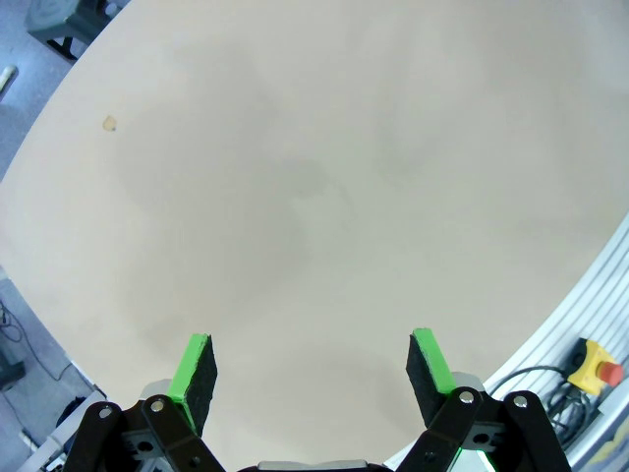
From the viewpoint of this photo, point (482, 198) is 32.7 centimeters away.
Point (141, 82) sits 31.5 centimeters from the camera.
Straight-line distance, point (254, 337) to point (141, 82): 29.0 centimeters.
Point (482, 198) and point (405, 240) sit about 9.1 centimeters from each other.
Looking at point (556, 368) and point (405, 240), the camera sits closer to point (405, 240).
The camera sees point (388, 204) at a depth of 33.0 centimeters.
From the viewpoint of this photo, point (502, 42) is 30.3 centimeters away.
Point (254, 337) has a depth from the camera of 35.0 centimeters.
